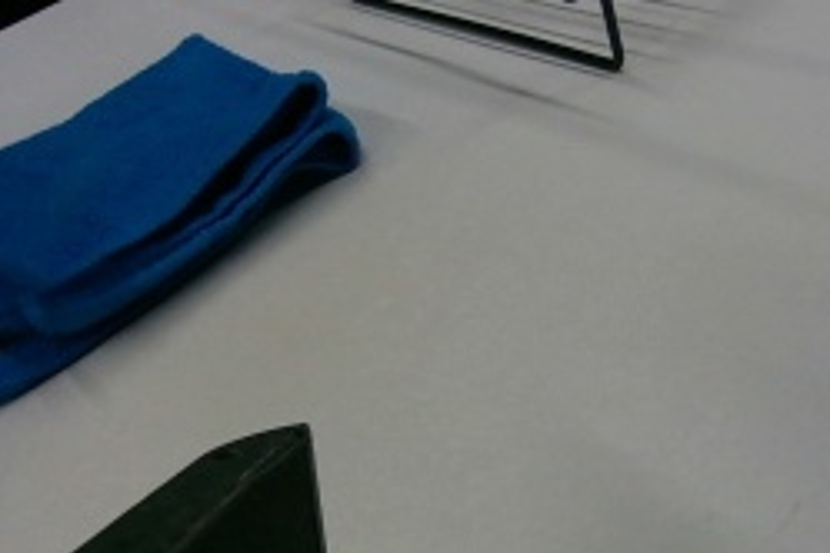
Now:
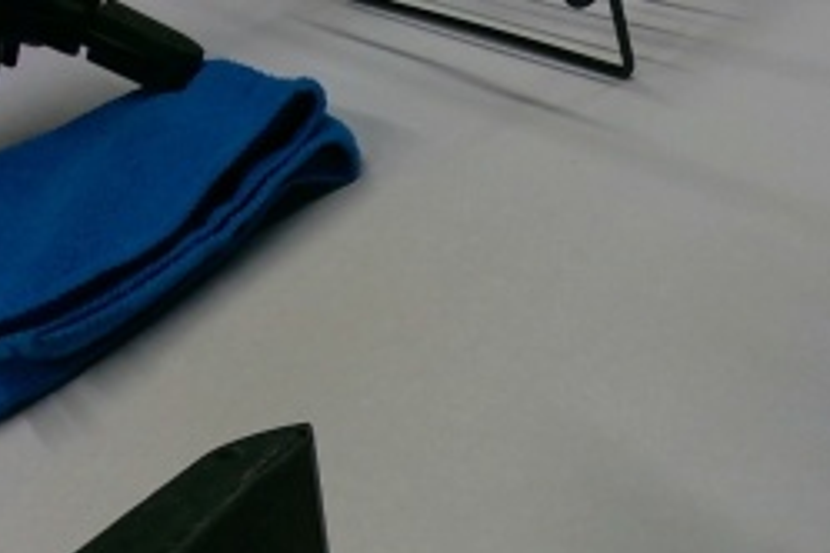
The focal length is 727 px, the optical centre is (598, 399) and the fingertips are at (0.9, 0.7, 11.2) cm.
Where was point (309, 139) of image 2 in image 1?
[311, 129]
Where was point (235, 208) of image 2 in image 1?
[240, 194]
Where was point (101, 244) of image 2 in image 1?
[109, 230]
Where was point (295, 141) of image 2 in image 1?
[297, 132]
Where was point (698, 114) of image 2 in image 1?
[686, 104]
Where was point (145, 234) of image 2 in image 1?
[151, 220]
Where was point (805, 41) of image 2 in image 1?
[791, 35]
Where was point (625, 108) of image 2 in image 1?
[617, 99]
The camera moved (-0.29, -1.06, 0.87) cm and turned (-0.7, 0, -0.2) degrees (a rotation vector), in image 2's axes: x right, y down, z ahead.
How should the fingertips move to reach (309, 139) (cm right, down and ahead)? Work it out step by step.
Match in image 1: (311, 129)
Lens distortion: small
Corrected for the turn = (311, 129) rotated by (0.7, 0, 0.2) degrees = (311, 118)
Parallax in y = 118 - 139 = -21 px
Pixels from centre = 118 - 399 = -281 px
Depth = (focal length * move down - pixels from centre * move ahead) / parallax = (727 * (-1.06) - (-281) * 0.87) / (-21) = (-770.62 - (-244.47)) / (-21) = -526.15 / (-21) = 25.1 cm
Right of the camera = (x - centre x) * depth / focal length = (309 - 598) * 25.1 / 727 = -10.0 cm
Down from the camera = (y - centre y) * depth / focal length = (139 - 399) * 25.1 / 727 = -9.0 cm
From the fingertips = (right, down, depth) - fingertips = (-10.0, -9.0, 25.1) - (0.9, 0.7, 11.2) = (-10.9, -9.7, 13.9) cm
Between the fingers? no
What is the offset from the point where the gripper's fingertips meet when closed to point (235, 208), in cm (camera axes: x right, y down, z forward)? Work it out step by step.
Match in image 1: (240, 194)
Lens distortion: small
Corrected for the turn = (240, 194) rotated by (0.7, 0, 0.2) degrees = (239, 183)
Parallax in y = 183 - 208 = -25 px
Pixels from centre = 183 - 399 = -216 px
Depth = (focal length * move down - pixels from centre * move ahead) / parallax = (727 * (-1.06) - (-216) * 0.87) / (-25) = (-770.62 - (-187.92)) / (-25) = -582.7 / (-25) = 23.3 cm
Right of the camera = (x - centre x) * depth / focal length = (235 - 598) * 23.3 / 727 = -11.6 cm
Down from the camera = (y - centre y) * depth / focal length = (208 - 399) * 23.3 / 727 = -6.1 cm
From the fingertips = (right, down, depth) - fingertips = (-11.6, -6.1, 23.3) - (0.9, 0.7, 11.2) = (-12.5, -6.8, 12.1) cm
Between the fingers? no
